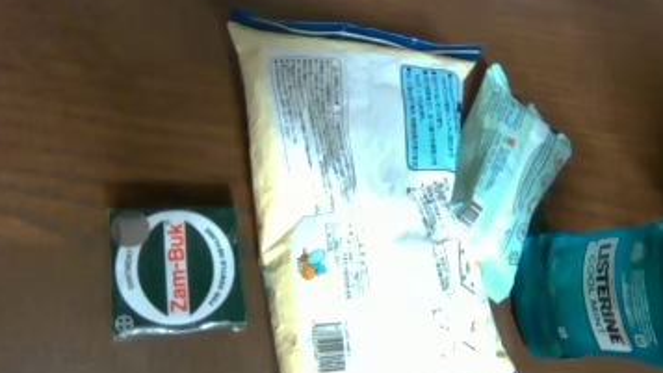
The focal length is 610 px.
Is the white snack bag @ (x=374, y=290) on the right-hand or left-hand side of the teal wipes packet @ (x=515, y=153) in this picture?
[A] left [B] right
[A]
Toward which side of the frame must the white snack bag @ (x=374, y=290) be moved to get to the blue Listerine bottle? Select left or right.
[A] right [B] left
[A]
What is the camera-frame offset (left/right, up/down, forward/back) of the teal wipes packet @ (x=515, y=153) relative to the green Zam-Buk box @ (x=177, y=245)?
[A] right by 17.9 cm, up by 5.2 cm, forward by 6.7 cm [B] left by 17.9 cm, down by 5.2 cm, forward by 6.7 cm [C] left by 17.9 cm, up by 5.2 cm, forward by 6.7 cm [D] right by 17.9 cm, down by 5.2 cm, forward by 6.7 cm
[A]
